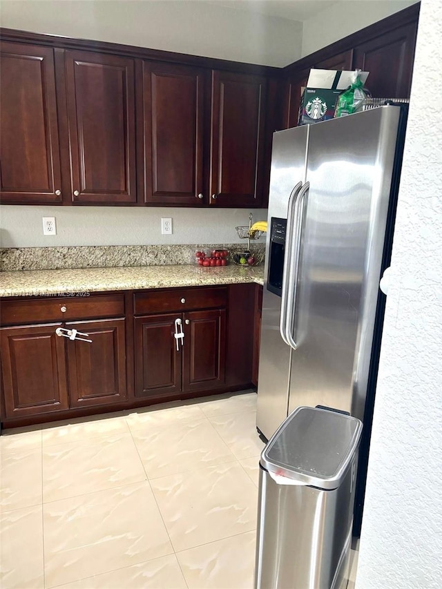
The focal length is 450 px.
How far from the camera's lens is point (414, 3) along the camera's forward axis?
2.12 meters

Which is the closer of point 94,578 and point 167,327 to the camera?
point 94,578

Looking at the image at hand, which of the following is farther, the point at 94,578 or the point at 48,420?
the point at 48,420

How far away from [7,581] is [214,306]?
1759 mm

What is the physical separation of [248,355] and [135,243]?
3.71ft

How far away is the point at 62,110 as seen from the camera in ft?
8.45

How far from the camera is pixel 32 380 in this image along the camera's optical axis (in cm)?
258

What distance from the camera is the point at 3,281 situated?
260 cm

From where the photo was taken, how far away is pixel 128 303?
268cm

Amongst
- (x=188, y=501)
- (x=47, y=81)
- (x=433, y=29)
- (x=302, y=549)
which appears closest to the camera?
(x=433, y=29)

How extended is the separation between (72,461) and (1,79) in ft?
6.91

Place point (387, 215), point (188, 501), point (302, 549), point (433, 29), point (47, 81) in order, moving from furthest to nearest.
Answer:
1. point (47, 81)
2. point (188, 501)
3. point (387, 215)
4. point (302, 549)
5. point (433, 29)

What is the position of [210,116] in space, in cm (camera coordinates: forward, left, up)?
(289, 7, 116)

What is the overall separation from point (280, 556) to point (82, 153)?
2348 mm

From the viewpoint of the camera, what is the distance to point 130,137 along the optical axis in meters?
2.73

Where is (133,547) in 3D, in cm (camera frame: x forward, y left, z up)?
(181, 35, -103)

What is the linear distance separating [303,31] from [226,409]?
2.80m

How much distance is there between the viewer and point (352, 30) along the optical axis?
281cm

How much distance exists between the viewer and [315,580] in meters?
1.15

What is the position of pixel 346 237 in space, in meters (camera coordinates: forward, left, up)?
(1.73, -0.49, 0.22)

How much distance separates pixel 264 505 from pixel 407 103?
4.60 feet

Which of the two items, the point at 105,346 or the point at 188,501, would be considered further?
the point at 105,346

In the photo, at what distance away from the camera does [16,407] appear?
2.59 m
